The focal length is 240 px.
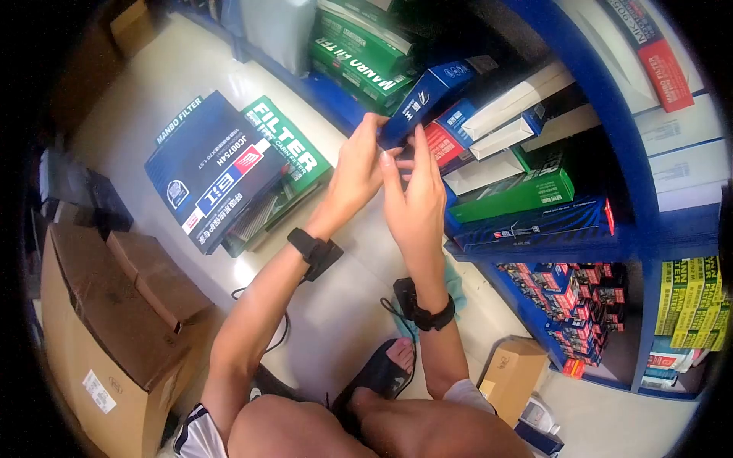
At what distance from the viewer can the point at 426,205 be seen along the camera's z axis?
0.852ft

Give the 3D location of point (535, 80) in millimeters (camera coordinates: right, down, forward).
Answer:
(170, -172, 169)

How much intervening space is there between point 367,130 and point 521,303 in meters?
0.67

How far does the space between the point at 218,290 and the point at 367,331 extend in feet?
1.24

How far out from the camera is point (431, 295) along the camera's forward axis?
283mm

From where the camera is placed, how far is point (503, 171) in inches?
15.22

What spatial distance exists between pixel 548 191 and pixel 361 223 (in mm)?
409

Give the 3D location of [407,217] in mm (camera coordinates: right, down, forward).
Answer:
(31, -23, 263)

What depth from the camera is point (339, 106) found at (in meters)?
0.48

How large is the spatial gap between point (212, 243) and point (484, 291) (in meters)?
0.70

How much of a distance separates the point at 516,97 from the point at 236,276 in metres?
0.61

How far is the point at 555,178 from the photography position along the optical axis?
0.827ft

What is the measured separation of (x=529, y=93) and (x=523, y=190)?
0.17 metres

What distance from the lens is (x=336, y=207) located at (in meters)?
0.30

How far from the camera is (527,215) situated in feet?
1.06

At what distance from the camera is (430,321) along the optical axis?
30.2cm

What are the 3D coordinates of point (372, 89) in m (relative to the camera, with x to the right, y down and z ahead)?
(-0.012, -0.274, 0.371)

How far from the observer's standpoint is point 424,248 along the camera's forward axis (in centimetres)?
26.7
